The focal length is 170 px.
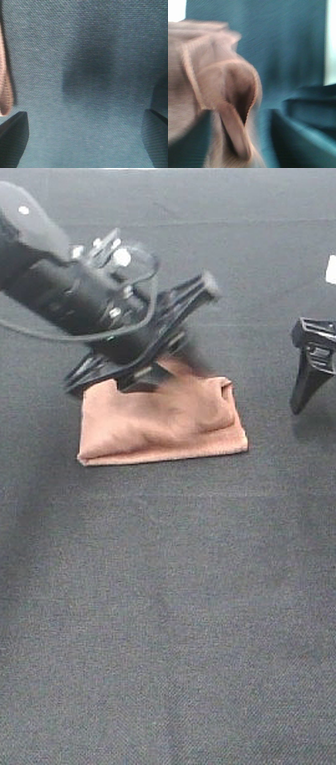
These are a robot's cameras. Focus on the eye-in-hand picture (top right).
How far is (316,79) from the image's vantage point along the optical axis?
35.9 cm

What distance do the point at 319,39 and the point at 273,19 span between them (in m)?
0.144

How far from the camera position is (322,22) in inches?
13.92

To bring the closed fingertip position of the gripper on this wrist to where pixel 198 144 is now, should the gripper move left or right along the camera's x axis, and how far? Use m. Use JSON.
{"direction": "left", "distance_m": 0.019}

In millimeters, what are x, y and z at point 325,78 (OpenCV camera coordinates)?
(157, -11, 384)

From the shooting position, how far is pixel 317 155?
7.0 cm

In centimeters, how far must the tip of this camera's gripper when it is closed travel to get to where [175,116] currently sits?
7.5

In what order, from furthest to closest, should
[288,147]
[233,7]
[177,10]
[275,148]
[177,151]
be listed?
[233,7]
[177,10]
[275,148]
[288,147]
[177,151]

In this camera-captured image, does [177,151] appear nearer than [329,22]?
Yes

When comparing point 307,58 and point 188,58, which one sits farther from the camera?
point 307,58

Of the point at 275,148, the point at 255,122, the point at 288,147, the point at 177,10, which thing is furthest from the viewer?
the point at 255,122

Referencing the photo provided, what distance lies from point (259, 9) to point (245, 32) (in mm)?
40

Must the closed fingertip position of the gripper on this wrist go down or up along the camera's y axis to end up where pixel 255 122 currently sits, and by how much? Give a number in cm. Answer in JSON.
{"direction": "down", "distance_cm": 2.7}

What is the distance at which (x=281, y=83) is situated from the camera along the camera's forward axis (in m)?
0.279

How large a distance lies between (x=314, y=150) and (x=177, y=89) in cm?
13.0

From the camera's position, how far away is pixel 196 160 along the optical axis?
0.085 metres

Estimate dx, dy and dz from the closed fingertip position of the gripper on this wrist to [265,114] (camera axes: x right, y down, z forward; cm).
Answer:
(2.7, 1.8, 13.4)

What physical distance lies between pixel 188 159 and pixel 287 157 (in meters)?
0.049

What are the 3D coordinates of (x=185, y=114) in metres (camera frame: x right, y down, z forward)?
(-0.065, 0.030, 0.168)

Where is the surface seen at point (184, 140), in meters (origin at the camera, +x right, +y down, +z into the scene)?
(-0.030, 0.025, 0.078)

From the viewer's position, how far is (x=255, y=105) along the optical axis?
241mm

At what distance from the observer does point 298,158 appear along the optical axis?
7.5 cm

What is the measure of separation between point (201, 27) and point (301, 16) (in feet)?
0.644

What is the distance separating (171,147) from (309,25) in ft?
1.026

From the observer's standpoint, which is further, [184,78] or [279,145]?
[184,78]

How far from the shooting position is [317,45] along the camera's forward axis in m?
0.348

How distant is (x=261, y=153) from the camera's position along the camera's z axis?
256 millimetres
